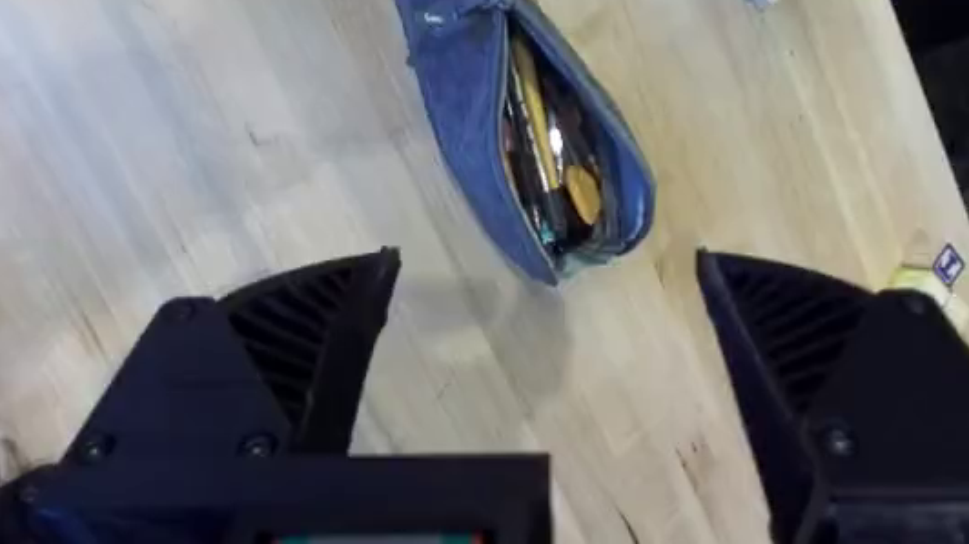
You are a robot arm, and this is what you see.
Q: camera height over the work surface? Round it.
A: The camera is 44 centimeters above the work surface.
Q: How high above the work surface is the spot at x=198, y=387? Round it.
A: Measured up from the work surface, the spot at x=198, y=387 is at 34 centimeters.
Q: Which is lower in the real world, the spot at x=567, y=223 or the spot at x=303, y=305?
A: Of the spot at x=567, y=223 and the spot at x=303, y=305, the spot at x=567, y=223 is lower.
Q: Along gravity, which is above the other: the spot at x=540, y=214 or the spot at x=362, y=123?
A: The one that's higher is the spot at x=540, y=214.
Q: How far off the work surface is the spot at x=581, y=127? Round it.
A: Measured up from the work surface, the spot at x=581, y=127 is at 4 centimeters.
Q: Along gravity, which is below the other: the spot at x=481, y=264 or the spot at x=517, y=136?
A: Of the spot at x=481, y=264 and the spot at x=517, y=136, the spot at x=481, y=264 is lower.
